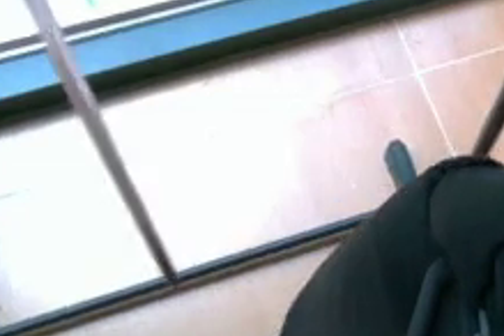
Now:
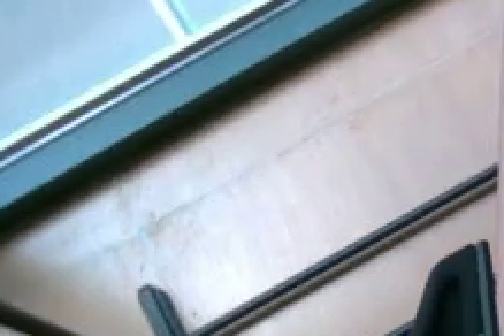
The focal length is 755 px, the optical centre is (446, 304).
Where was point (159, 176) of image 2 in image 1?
out of view
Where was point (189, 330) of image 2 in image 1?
out of view
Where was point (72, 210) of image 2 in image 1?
out of view
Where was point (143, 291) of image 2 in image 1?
out of view
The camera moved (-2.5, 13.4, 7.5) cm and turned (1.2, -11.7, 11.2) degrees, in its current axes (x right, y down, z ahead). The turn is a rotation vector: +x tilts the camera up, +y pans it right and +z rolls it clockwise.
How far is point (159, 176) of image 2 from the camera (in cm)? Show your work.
Match in image 1: out of view, so can't triangulate
Depth ≈ 132.8 cm
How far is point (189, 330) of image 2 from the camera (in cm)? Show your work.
Match in image 1: out of view, so can't triangulate
Depth ≈ 124.5 cm
